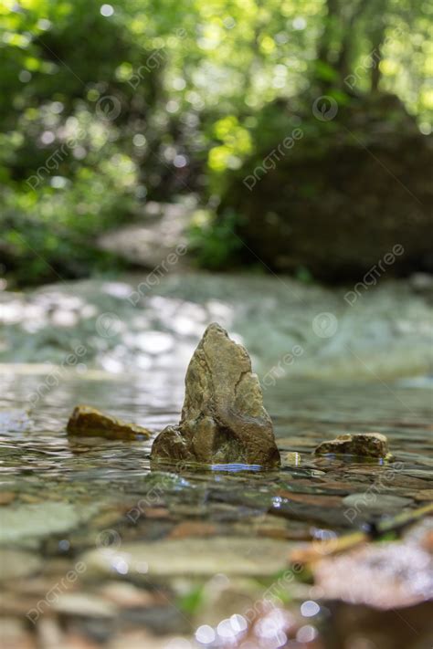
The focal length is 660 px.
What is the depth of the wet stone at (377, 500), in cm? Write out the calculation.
Opposite edges: (343, 497), (411, 504)
Real size ~ 18.5 cm
Size in the image = sqrt((411 - 343)**2 + (504 - 497)**2) = 68 px
Depth = focal length * real size / size in the image = 660 * 18.5 / 68 = 179.6 cm
